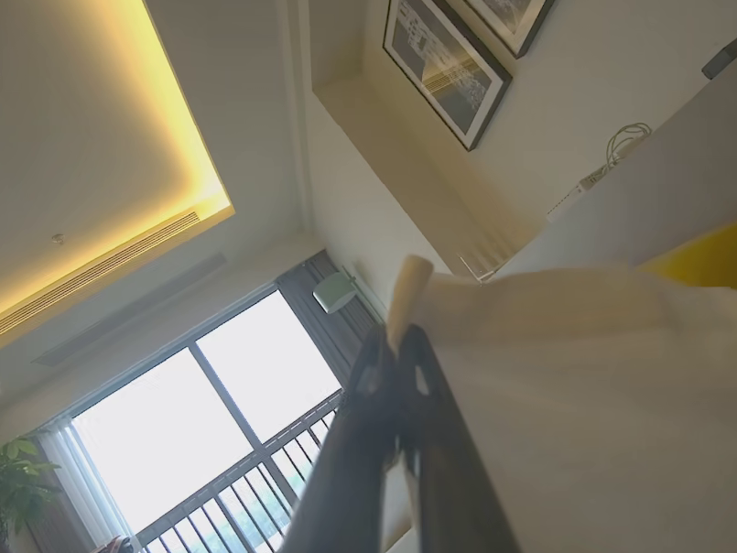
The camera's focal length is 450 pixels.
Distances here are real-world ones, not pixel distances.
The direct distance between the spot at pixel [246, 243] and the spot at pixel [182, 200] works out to 0.71 meters.
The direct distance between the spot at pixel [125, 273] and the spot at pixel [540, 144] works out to 2.60 meters.
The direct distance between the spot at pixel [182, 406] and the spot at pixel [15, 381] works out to 1.17 meters.
